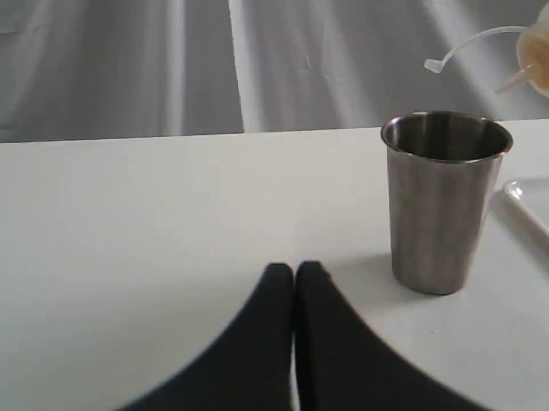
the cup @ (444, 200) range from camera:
32.7 cm
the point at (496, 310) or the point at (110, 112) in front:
the point at (496, 310)
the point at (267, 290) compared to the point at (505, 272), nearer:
the point at (267, 290)
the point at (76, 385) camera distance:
32.8 cm
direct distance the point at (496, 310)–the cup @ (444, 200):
9.6 cm
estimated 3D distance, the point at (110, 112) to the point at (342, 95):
35.7 cm
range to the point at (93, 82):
77.1 cm
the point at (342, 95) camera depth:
79.4 cm
